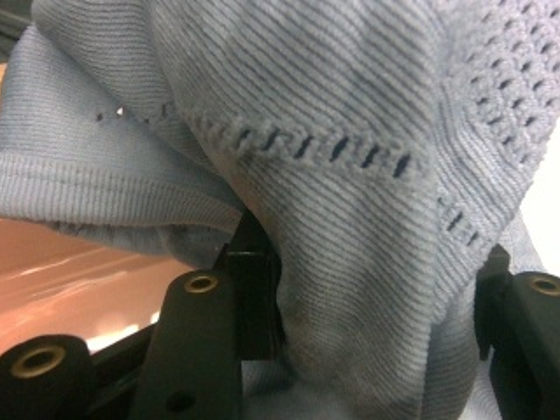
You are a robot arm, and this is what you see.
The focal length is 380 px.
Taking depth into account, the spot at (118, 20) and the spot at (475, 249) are 8.4 centimetres apart.
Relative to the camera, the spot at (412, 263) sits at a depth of 6.3 centimetres.
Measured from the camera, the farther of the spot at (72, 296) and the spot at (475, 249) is the spot at (72, 296).
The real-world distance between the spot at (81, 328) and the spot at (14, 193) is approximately 18.5 centimetres.
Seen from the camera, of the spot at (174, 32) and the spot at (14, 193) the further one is the spot at (14, 193).
